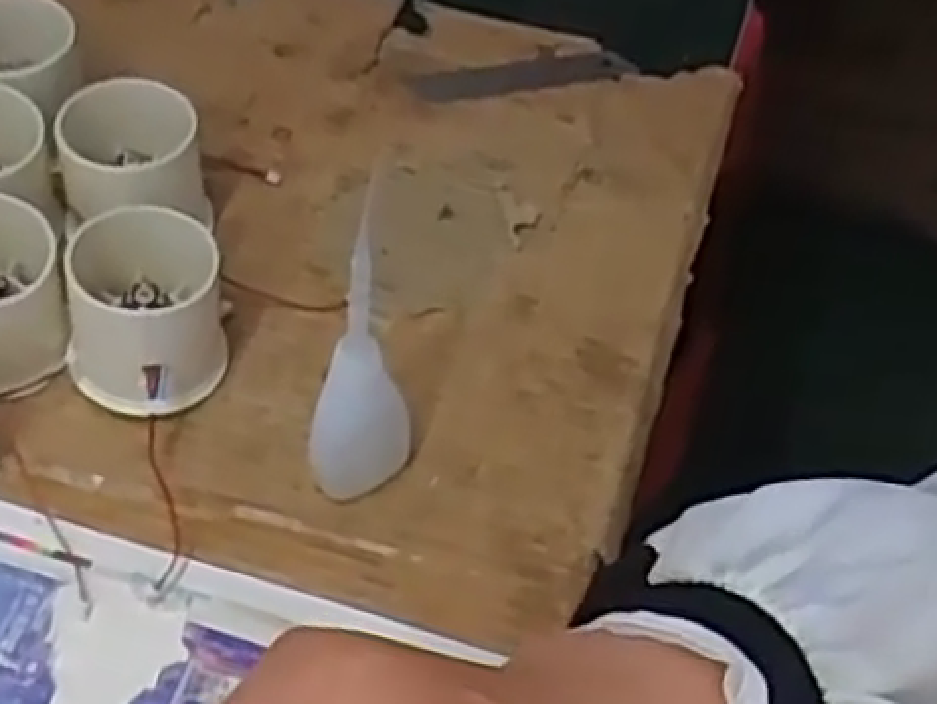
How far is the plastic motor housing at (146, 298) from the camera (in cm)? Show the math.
Edges: (147, 204), (147, 417)
Actual size ~ 7.5 cm
Size in the image = 417 - 204 = 213 px
Focal length ~ 1280 px
Depth = focal length * actual size / size in the image = 1280 * 7.5 / 213 = 45.1 cm
